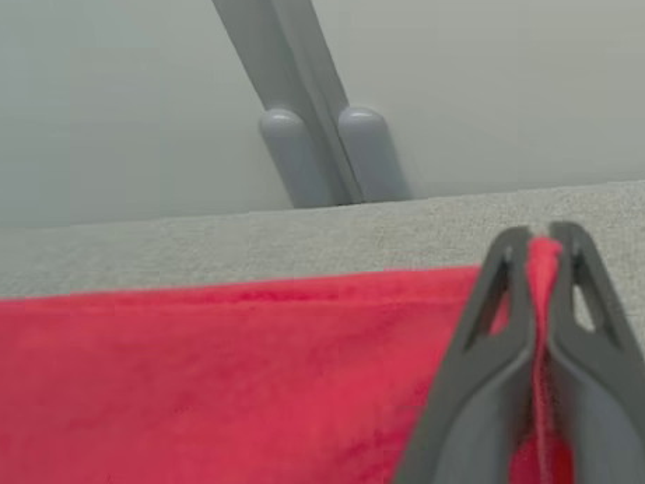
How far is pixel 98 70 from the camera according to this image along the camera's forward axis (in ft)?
2.027

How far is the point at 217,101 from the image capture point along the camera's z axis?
2.003 feet

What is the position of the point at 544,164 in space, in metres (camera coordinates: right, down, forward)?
(0.185, -0.065, 0.557)

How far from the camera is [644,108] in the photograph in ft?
1.609

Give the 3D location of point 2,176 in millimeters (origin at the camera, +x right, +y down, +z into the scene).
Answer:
(-292, -64, 747)

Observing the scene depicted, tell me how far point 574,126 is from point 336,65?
194 millimetres

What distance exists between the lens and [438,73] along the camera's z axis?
52.1 centimetres

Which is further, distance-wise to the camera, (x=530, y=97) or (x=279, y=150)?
(x=279, y=150)

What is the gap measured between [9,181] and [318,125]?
323 mm

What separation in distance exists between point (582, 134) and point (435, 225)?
310mm

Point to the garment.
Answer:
[41,472]

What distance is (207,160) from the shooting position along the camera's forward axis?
26.13 inches

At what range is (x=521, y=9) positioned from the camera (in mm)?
462

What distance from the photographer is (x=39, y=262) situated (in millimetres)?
340

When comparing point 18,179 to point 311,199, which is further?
point 18,179

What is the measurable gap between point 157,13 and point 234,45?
5.9cm

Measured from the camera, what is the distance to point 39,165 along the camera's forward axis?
72.2 cm
